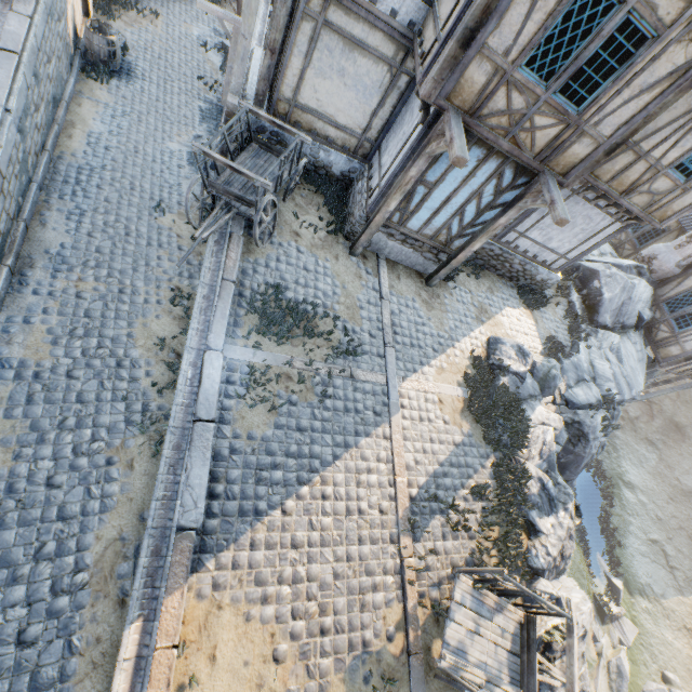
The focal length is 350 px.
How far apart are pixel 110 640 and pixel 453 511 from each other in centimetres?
629

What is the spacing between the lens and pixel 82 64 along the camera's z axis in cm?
1234

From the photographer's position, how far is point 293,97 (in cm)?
847

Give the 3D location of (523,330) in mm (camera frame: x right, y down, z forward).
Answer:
(6141, -541, 11945)

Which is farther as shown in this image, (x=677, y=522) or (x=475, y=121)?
(x=677, y=522)

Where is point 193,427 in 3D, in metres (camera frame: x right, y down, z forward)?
(-2.60, 1.39, 5.89)

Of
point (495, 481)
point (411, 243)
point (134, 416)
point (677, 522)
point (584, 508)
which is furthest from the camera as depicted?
point (677, 522)

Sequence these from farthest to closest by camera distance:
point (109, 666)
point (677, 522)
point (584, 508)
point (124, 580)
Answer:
point (677, 522)
point (584, 508)
point (124, 580)
point (109, 666)

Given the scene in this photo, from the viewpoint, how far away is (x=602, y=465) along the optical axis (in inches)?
1041

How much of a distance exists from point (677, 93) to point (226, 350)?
372 inches

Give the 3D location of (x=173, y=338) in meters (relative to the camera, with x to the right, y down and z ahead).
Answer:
(-3.93, -0.16, 7.88)

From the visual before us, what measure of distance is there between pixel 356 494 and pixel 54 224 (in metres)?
9.40

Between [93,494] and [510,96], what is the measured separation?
395 inches

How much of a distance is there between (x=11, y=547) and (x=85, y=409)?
2.22 m

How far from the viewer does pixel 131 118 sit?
1199cm

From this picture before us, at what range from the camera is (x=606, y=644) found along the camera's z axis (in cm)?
1889

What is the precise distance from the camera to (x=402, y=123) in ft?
27.7

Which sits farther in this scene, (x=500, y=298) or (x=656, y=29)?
(x=500, y=298)

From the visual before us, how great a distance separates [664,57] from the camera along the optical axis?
5.71 meters

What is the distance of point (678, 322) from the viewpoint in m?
15.3

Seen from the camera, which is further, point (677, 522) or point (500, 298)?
point (677, 522)

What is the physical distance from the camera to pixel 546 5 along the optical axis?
17.2 ft

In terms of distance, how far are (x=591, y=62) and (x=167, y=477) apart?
9.79 metres
